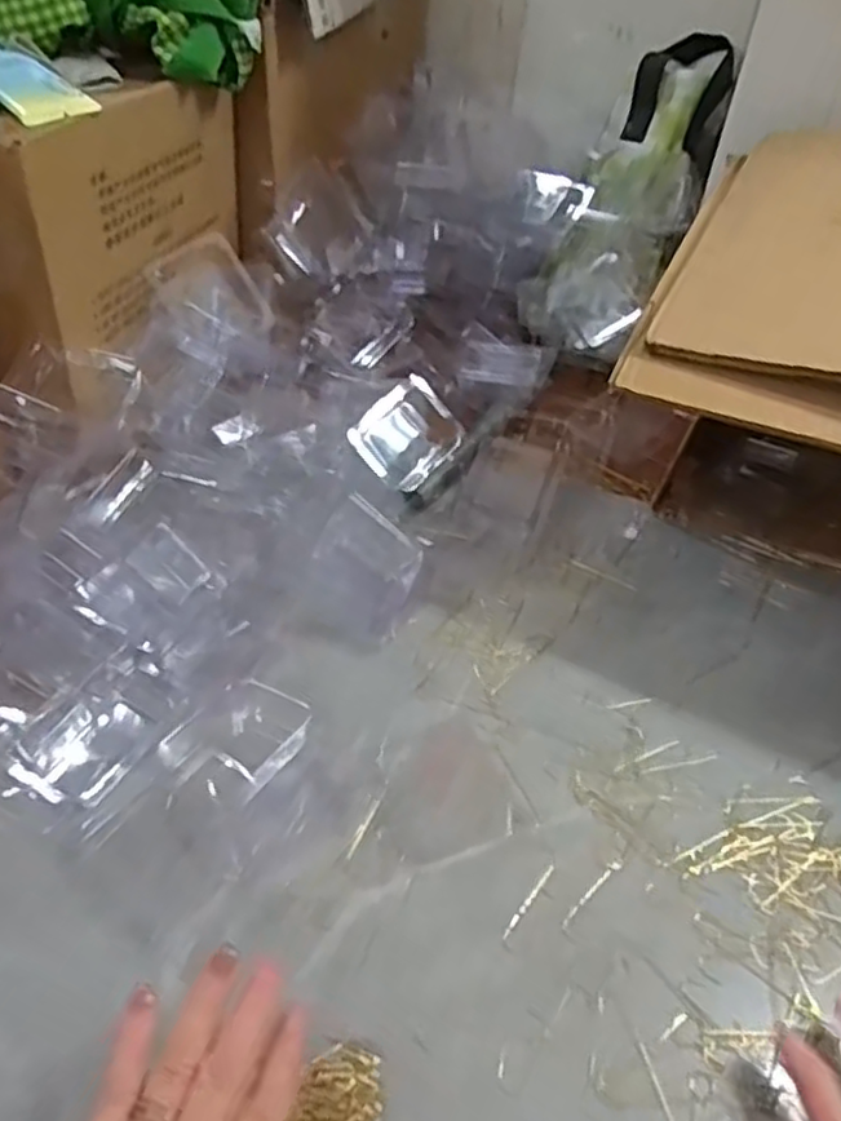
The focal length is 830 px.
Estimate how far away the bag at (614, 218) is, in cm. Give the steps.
Endpoints: (721, 38), (556, 349)
Actual size ≈ 34.7 cm
Size in pixels = √((721 − 556)² + (349 − 38)²) = 352 px
Distance = focal length × actual size / size in pixels = 830 × 34.7 / 352 = 81.8 cm
